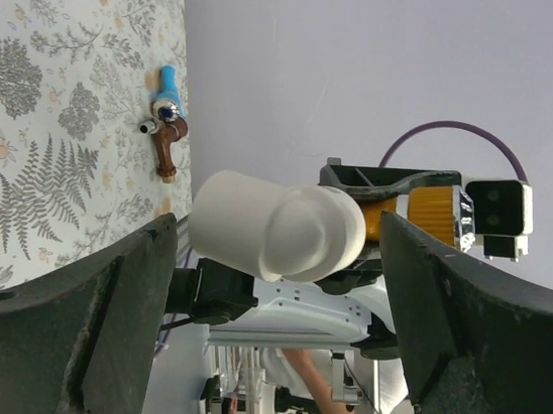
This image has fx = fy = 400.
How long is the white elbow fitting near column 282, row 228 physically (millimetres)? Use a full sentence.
The real-world length of the white elbow fitting near column 282, row 228 comes to approximately 68 mm.
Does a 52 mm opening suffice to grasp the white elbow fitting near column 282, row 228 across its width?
yes
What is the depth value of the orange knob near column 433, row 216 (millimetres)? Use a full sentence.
The orange knob near column 433, row 216 has a depth from the camera of 198 mm.
